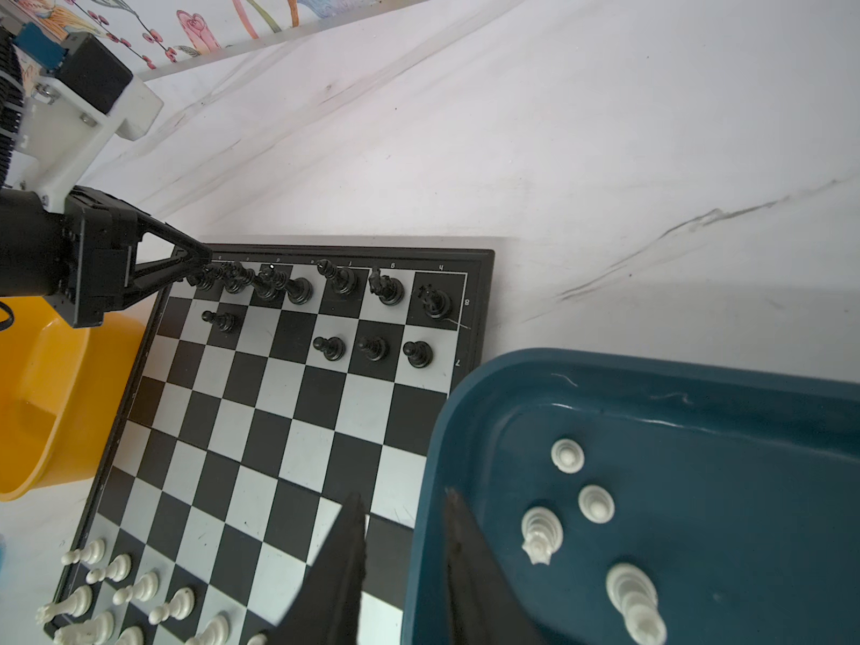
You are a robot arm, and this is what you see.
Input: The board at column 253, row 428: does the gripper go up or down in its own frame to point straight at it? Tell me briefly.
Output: Go down.
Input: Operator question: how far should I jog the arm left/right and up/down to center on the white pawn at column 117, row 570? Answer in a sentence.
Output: To aim the arm at the white pawn at column 117, row 570, jog it 20.6 cm to the left and 19.7 cm down.
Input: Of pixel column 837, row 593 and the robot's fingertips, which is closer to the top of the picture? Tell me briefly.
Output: The robot's fingertips are closer to the top edge than pixel column 837, row 593.
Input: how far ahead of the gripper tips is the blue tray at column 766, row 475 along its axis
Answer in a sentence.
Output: Counting only the direction the gripper points, the blue tray at column 766, row 475 is ahead of the jaw tips by 5.0 cm.
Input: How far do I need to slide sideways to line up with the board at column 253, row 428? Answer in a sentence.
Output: With respect to the gripper tips, the lateral displacement of the board at column 253, row 428 is 10.3 cm to the left.
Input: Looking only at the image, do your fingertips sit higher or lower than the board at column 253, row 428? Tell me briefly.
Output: The fingertips are lower in the image.
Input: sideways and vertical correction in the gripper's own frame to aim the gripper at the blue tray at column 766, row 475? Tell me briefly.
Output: You'd move 16.7 cm to the right and 5.0 cm down.
